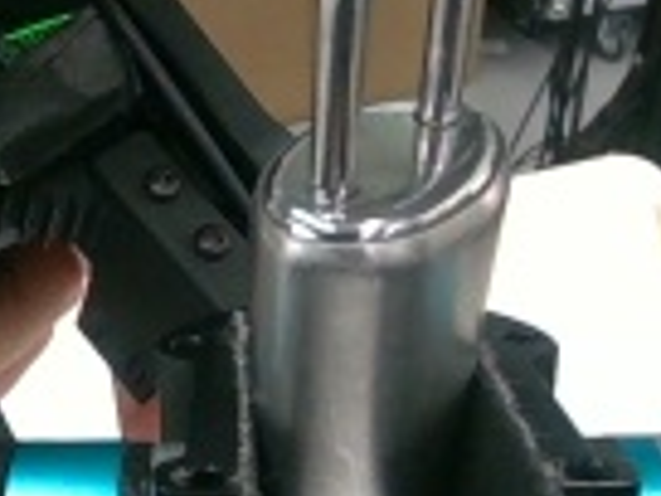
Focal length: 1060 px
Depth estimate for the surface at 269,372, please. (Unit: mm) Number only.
84

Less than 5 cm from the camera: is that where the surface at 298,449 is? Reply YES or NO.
NO

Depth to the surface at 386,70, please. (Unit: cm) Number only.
215.6

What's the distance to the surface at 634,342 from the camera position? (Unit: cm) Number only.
60.2

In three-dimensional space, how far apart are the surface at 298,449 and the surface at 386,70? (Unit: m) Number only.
2.105

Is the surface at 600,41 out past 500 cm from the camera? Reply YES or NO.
NO

